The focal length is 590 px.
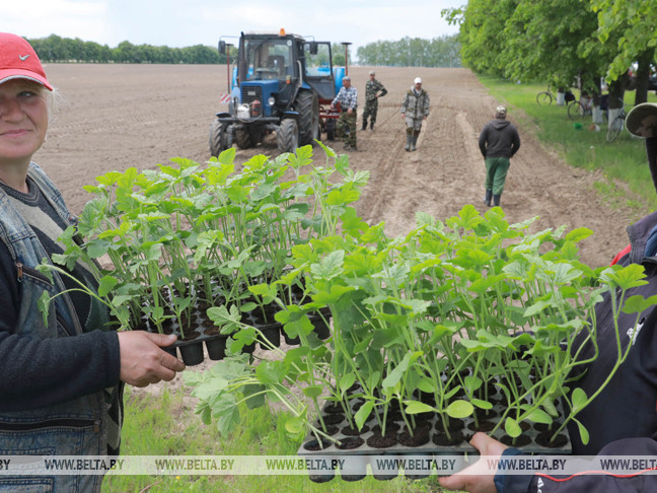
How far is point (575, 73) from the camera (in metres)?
14.9

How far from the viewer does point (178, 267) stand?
2.22 meters

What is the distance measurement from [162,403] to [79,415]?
2.18 m

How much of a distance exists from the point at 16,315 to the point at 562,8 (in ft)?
48.8

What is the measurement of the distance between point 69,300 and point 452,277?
1.15 m

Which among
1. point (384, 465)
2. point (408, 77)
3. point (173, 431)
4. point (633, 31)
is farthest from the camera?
point (408, 77)

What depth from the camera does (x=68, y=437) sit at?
5.76ft

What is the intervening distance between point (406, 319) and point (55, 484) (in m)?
1.13

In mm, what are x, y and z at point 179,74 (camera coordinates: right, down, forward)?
(-13471, -15654, 54369)

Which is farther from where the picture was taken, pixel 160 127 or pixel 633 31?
pixel 160 127

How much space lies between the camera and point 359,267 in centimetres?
139

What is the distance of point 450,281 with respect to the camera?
4.92 feet

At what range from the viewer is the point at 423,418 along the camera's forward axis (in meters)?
1.61

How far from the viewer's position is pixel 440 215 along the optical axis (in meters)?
8.62

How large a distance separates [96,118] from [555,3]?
14859 mm

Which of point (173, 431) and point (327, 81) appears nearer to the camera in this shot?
point (173, 431)

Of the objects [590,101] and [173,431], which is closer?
[173,431]

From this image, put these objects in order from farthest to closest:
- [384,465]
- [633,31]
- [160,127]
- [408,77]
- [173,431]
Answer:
[408,77] → [160,127] → [633,31] → [173,431] → [384,465]

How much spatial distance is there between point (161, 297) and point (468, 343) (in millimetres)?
1259

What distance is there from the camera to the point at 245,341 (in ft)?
5.31

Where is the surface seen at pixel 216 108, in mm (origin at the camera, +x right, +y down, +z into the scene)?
(-4622, -5740, 24672)

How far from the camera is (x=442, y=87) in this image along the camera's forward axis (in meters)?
39.8

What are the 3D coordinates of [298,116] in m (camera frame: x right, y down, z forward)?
(-0.60, -2.66, 12.06)
